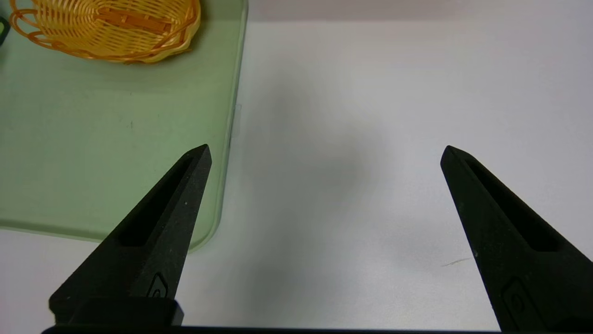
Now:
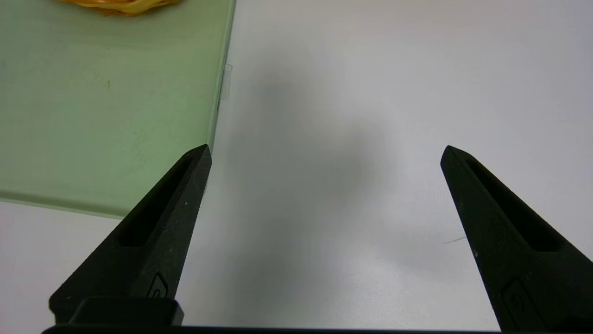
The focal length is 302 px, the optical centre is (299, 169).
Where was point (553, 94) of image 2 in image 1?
[539, 121]
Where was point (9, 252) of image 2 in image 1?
[46, 281]
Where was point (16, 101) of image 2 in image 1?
[50, 144]
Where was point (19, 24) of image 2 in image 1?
[53, 75]
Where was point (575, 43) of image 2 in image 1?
[555, 73]
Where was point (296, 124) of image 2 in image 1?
[301, 157]
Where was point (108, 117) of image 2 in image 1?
[131, 155]
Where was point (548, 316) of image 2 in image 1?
on the gripper
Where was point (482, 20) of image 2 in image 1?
[469, 55]
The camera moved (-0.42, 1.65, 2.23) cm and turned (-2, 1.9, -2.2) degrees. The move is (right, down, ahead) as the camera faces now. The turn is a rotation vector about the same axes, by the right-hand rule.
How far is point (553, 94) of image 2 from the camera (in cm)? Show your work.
Match in image 1: (539, 121)
Lens distortion: small
With the camera's turn undone = (539, 121) rotated by (2, -1.9, 2.2) degrees = (526, 120)
Disparity in x = 526 − 553 = -27 px
Pixels from centre = 526 − 299 = 227 px
Depth = (focal length × move right − pixels from centre × move ahead) ÷ disparity = (302 × (-0.42) − 227 × 2.23) ÷ (-27) = (-126.84 − 506.21) ÷ (-27) = -633.05 ÷ (-27) = 23.4 cm
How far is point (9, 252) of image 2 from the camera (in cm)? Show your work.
Match in image 1: (46, 281)
Lens distortion: small
With the camera's turn undone = (46, 281) rotated by (2, -1.9, 2.2) degrees = (28, 262)
Disparity in x = 28 − 9 = 19 px
Pixels from centre = 28 − 299 = -271 px
Depth = (focal length × move right − pixels from centre × move ahead) ÷ disparity = (302 × (-0.42) − (-271) × 2.23) ÷ 19 = (-126.84 − (-604.33)) ÷ 19 = 477.49 ÷ 19 = 25.1 cm
